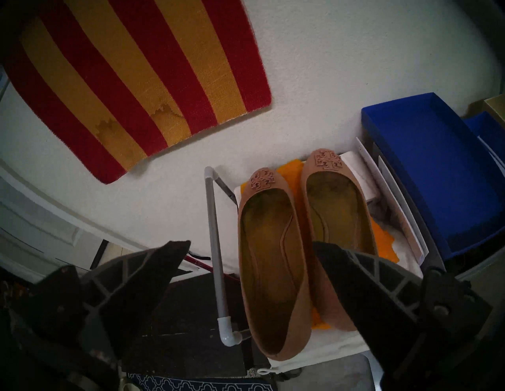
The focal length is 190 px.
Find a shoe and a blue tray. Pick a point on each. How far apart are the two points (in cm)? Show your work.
Shoe: at (274, 280), depth ≈ 23.2 cm
Blue tray: at (432, 166), depth ≈ 27.3 cm
Gap across the image ≈ 31.4 cm
Depth gap = 27.3 - 23.2 = 4.1 cm
Total distance = sqrt(gap across the image^2 + depth gap^2) = sqrt(31.4^2 + 4.1^2) = 31.7 cm
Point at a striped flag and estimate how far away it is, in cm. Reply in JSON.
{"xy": [123, 78], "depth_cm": 23.7}
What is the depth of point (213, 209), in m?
0.306
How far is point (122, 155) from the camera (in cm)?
31.5
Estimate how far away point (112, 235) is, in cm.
54.7
